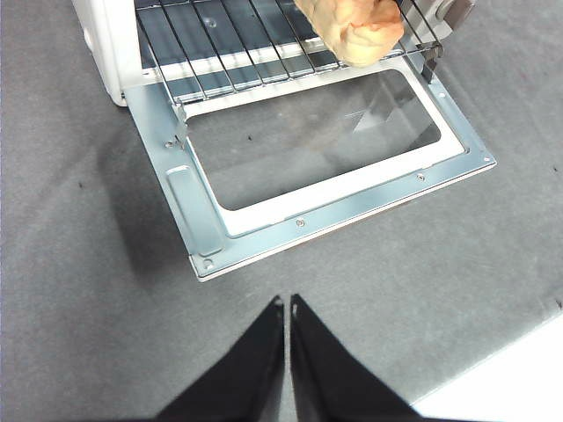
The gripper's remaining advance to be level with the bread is twenty-one centimetres.
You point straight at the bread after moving five centimetres right and nine centimetres up.
